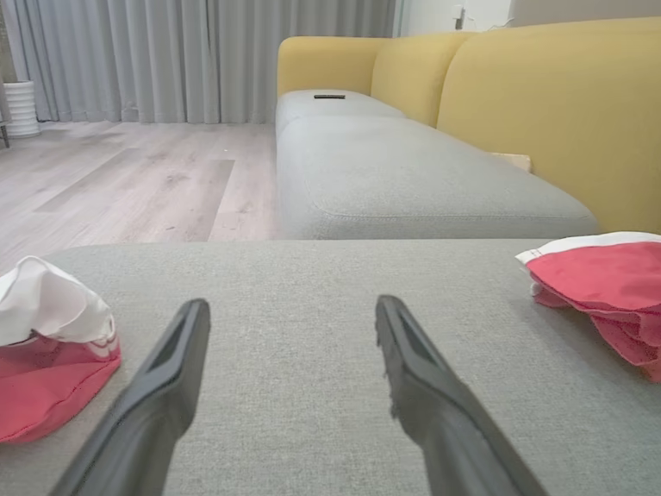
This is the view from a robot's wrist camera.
Is it the surface at column 54, row 374 or the surface at column 563, row 308 that's farther from the camera?
The surface at column 563, row 308

Is the surface at column 98, row 31 more than 200 cm from where the picture was taken?
Yep

Work out how far the surface at column 55, row 39 is from the camera's viewpoint. Roughly is fine.
330 cm

Tell me the distance from the camera to the surface at column 422, row 411. Roughly is fine.
8 cm

Does the surface at column 645, row 58 appear deeper in the image than the surface at column 36, row 454?
Yep

how far away is the surface at column 36, row 454 from the surface at column 563, row 308
Roughly is fine.
41 cm

